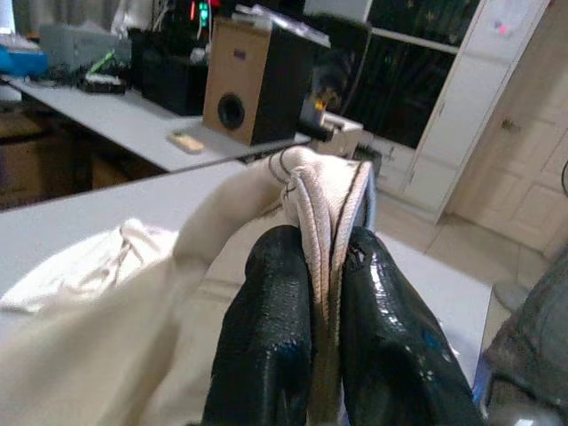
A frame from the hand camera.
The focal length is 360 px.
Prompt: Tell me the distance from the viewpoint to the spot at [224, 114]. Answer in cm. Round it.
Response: around 115 centimeters

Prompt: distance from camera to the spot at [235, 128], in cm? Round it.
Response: around 113 centimeters

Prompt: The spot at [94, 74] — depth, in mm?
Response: around 1240 millimeters

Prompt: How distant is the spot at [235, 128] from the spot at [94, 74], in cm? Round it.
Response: around 56 centimeters

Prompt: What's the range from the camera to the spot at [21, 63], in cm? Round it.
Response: around 113 centimeters

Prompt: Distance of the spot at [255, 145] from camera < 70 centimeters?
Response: no

